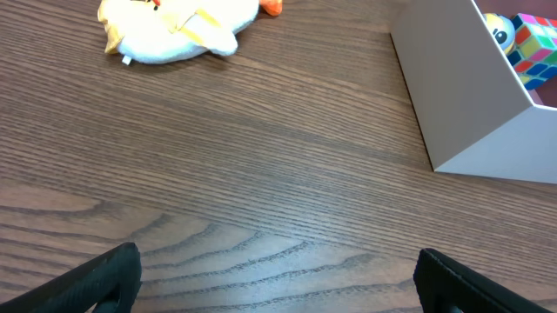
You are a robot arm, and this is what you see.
Suppose a detector swapped the horizontal pixel positions of the white duck toy located at (161, 30) and the colour cube located at (533, 56), with x growing rightward. Would the x-value it gives the white duck toy located at (161, 30) be too small or too large?
A: too large B: too small
Answer: A
If someone behind the camera can't find the white duck toy located at (161, 30), should I say check to the right or left of the colour cube located at (533, 56)?
A: right B: left
Answer: B
